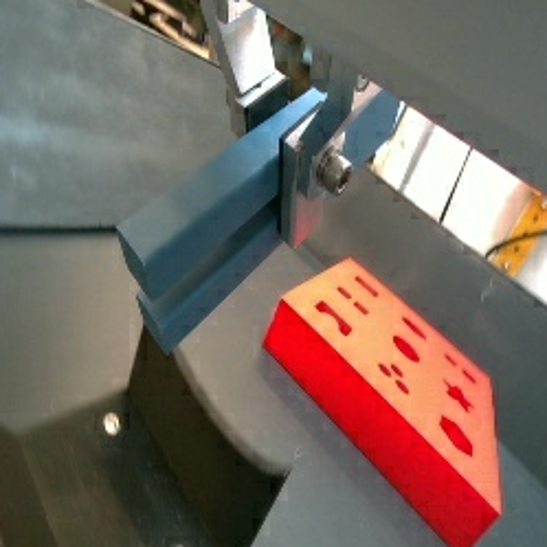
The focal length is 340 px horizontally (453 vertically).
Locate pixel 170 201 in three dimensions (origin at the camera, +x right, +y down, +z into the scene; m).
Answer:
(-0.032, -0.017, 0.104)

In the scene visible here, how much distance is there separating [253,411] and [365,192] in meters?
0.390

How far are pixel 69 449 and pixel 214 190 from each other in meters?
0.166

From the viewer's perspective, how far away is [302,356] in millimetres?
349

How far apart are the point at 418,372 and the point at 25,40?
48.1 centimetres

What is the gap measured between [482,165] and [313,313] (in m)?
0.388

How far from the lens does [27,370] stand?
0.224 metres

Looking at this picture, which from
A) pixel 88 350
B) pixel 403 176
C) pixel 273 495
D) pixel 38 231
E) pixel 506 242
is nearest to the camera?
pixel 273 495

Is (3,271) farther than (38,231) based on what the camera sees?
No

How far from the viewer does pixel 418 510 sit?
30.9cm

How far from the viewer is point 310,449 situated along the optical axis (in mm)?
300

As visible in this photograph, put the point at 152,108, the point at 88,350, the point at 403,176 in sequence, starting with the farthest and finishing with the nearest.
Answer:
the point at 403,176 > the point at 152,108 > the point at 88,350

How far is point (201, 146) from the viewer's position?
50.2 centimetres

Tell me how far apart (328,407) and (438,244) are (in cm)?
30.6

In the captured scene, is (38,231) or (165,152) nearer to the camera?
(38,231)

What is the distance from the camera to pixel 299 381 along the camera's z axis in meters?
0.354

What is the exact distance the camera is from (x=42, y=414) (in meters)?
0.209

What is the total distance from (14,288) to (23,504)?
152 mm

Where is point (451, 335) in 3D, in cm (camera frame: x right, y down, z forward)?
(26.5, 6.9, 51.5)

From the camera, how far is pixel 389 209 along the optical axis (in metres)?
0.567

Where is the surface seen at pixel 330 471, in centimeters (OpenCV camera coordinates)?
(4.9, 12.7, 29.5)

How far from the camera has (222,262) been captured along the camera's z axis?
12.3 cm
